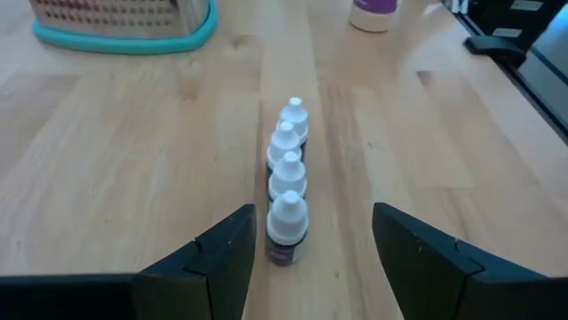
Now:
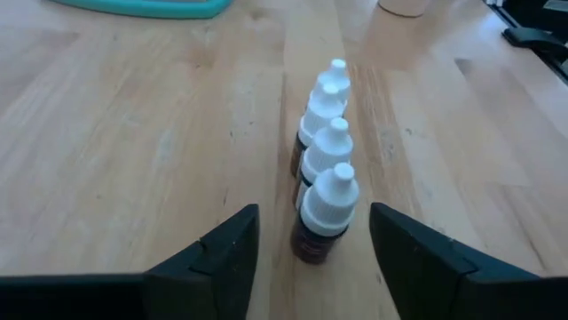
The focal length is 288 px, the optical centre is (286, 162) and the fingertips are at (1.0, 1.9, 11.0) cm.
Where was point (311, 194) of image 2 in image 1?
[271, 213]
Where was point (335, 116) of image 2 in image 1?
[290, 149]
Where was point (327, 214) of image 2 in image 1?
[284, 228]
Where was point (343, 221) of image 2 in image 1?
[298, 233]
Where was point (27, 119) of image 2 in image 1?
[43, 159]
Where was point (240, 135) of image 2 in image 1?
[223, 160]
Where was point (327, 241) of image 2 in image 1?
[289, 248]
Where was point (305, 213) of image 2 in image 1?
[269, 228]
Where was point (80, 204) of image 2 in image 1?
[93, 227]
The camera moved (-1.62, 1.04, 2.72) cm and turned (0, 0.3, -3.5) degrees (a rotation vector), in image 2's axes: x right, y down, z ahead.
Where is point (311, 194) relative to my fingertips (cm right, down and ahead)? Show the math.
Same point in image 1: (271, 213)
Lens distortion: small
With the camera's turn undone = (271, 213) rotated by (0, -0.3, 3.5) degrees = (266, 212)
Shift in x = 266 - 311 = -45 px
Pixels from centre = 266 - 286 = -20 px
Depth = (focal length * move right - pixels from centre * move ahead) / shift = (288 * (-1.62) - (-20) * 2.72) / (-45) = (-466.56 - (-54.4)) / (-45) = -412.16 / (-45) = 9.2 cm
Right of the camera = (x - centre x) * depth / focal length = (311 - 286) * 9.2 / 288 = 0.8 cm
Down from the camera = (y - centre y) * depth / focal length = (194 - 162) * 9.2 / 288 = 1.0 cm
From the fingertips = (right, down, depth) - fingertips = (0.8, 1.0, 9.2) - (1.0, 1.9, 11.0) = (-0.2, -0.9, -1.8) cm
Would closing now pinch that exact spot? maybe
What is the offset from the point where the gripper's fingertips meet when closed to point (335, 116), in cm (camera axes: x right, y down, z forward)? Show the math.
Same point in image 1: (290, 149)
Lens distortion: small
With the camera's turn undone = (290, 149) rotated by (0, -0.3, 3.5) degrees = (289, 149)
Shift in x = 289 - 335 = -46 px
Pixels from centre = 289 - 286 = 3 px
Depth = (focal length * move right - pixels from centre * move ahead) / shift = (288 * (-1.62) - 3 * 2.72) / (-46) = (-466.56 - 8.16) / (-46) = -474.72 / (-46) = 10.3 cm
Right of the camera = (x - centre x) * depth / focal length = (335 - 286) * 10.3 / 288 = 1.8 cm
Down from the camera = (y - centre y) * depth / focal length = (116 - 162) * 10.3 / 288 = -1.6 cm
From the fingertips = (right, down, depth) - fingertips = (1.8, -1.6, 10.3) - (1.0, 1.9, 11.0) = (0.8, -3.5, -0.7) cm
Would closing now pinch that exact spot? no
